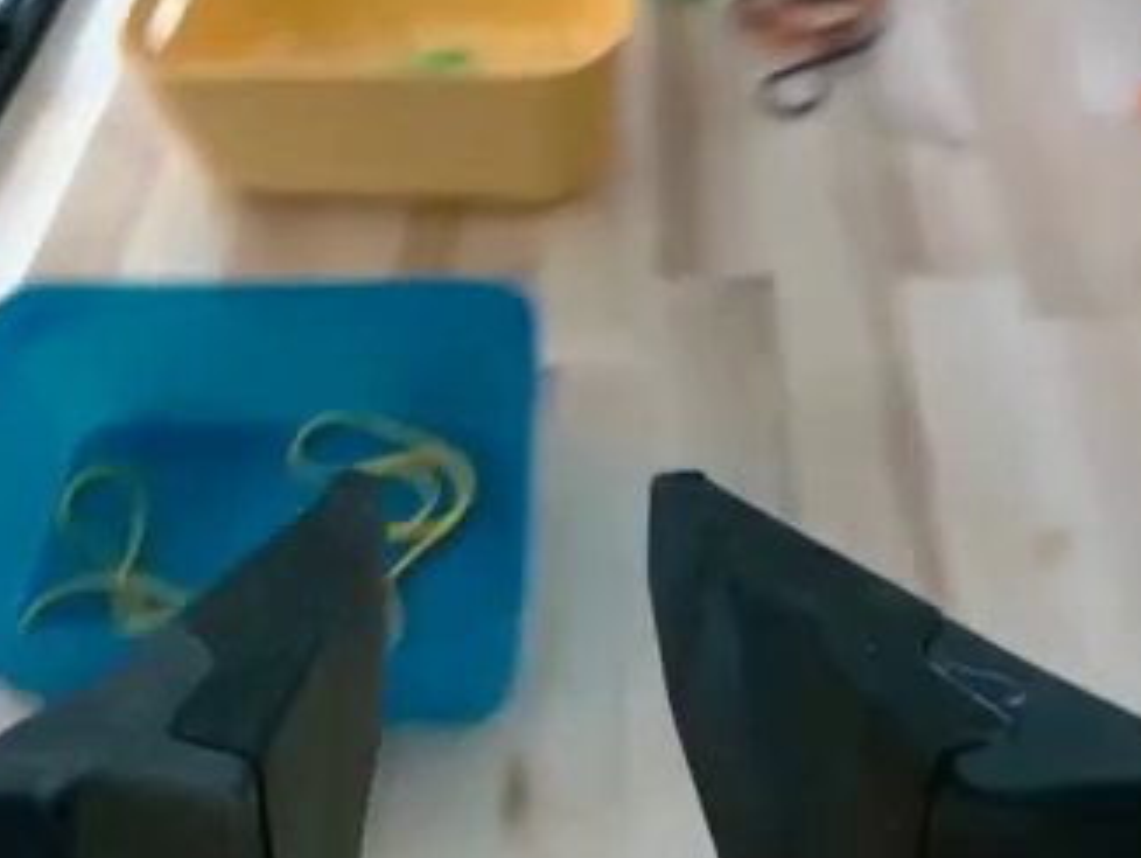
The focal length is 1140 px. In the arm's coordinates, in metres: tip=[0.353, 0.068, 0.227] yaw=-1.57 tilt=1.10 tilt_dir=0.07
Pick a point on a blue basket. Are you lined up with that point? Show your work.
Blue basket: at (166, 379)
Spot straight below the gripper: below the image
Offset right in the image: about -0.130 m
Offset up in the image: about 0.200 m
Image right, in the arm's axes = (cos(yaw), sin(yaw)) = (cos(-1.57), sin(-1.57)) = (0.001, -1.000)
Image up, in the arm's axes = (-sin(yaw), cos(yaw)) = (1.000, 0.001)
Move = offset right * image right + offset up * image up = -0.130 * (0.001, -1.000) + 0.200 * (1.000, 0.001) = (0.200, 0.130) m
Target = tip + move = (0.353, 0.068) + (0.200, 0.130) = (0.553, 0.198) m
Length of the move = sqrt(0.200^2 + 0.130^2) = 0.239 m
Lined up (within 0.02 m)? 0.239 >= 0.02, so no
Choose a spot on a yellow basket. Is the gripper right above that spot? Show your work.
Yellow basket: at (358, 85)
Spot straight below the gripper: below the image
Offset right in the image: about -0.055 m
Offset up in the image: about 0.289 m
Image right, in the arm's axes = (cos(yaw), sin(yaw)) = (cos(-1.57), sin(-1.57)) = (0.001, -1.000)
Image up, in the arm's axes = (-sin(yaw), cos(yaw)) = (1.000, 0.001)
Move = offset right * image right + offset up * image up = -0.055 * (0.001, -1.000) + 0.289 * (1.000, 0.001) = (0.289, 0.055) m
Target = tip + move = (0.353, 0.068) + (0.289, 0.055) = (0.642, 0.123) m
Length of the move = sqrt(0.289^2 + 0.055^2) = 0.294 m
Lined up (within 0.02 m)? 0.294 >= 0.02, so no
